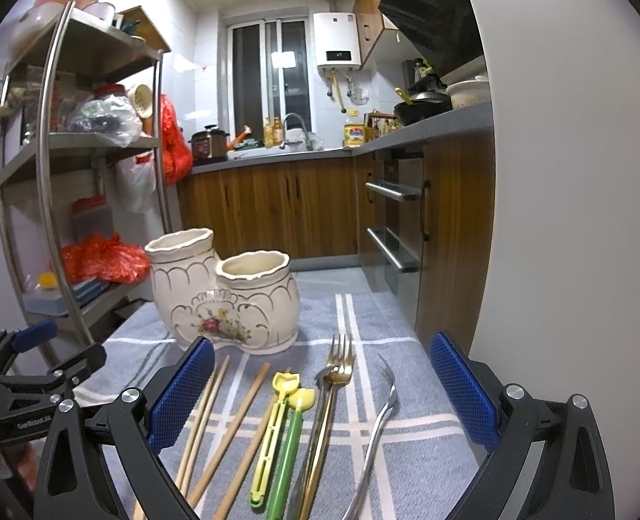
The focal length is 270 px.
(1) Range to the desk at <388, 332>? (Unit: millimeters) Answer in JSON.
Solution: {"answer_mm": 304}
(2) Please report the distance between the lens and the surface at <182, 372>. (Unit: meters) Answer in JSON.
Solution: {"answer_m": 0.081}
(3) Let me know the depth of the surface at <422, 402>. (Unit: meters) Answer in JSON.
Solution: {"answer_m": 0.199}
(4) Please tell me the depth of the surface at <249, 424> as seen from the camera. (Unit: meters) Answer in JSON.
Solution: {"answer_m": 0.192}
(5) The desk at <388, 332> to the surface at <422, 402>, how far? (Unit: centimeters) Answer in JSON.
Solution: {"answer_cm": 11.2}
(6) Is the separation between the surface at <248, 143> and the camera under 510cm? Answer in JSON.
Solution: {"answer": true}
